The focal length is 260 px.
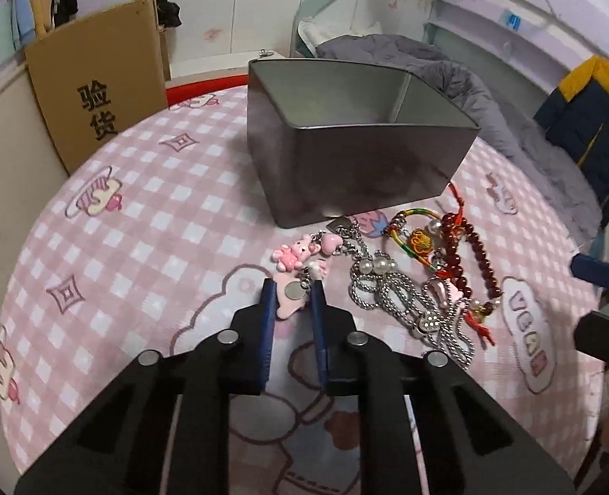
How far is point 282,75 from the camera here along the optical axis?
0.495 feet

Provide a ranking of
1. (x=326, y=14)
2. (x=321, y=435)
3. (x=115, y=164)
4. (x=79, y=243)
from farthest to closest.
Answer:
(x=326, y=14)
(x=115, y=164)
(x=79, y=243)
(x=321, y=435)

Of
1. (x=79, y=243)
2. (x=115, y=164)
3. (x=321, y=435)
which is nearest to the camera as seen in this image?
(x=321, y=435)

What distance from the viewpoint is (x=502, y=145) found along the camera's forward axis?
57.3cm

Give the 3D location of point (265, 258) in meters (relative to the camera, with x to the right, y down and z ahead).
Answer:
(-0.021, 0.006, 0.138)

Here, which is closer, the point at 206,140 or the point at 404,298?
the point at 404,298

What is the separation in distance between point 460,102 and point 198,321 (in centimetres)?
109.4

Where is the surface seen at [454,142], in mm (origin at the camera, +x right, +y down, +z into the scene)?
(96, -64, 137)

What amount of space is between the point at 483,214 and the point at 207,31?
4.962ft

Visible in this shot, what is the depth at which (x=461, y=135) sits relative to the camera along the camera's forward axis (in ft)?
0.43

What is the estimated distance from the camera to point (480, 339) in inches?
4.95

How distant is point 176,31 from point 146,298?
1487 millimetres

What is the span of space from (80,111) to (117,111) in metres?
0.14

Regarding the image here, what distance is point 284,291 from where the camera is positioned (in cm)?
12.7

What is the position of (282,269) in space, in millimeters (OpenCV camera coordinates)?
(-11, 11, 134)

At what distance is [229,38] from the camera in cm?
105.8

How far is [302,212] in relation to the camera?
0.14 metres

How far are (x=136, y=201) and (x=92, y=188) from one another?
0.05 metres

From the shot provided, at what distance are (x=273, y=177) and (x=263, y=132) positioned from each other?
0.03 metres

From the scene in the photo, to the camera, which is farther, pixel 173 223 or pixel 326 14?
pixel 326 14

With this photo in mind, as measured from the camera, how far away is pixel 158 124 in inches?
7.47

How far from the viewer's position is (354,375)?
0.233 ft

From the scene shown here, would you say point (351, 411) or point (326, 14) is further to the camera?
point (326, 14)
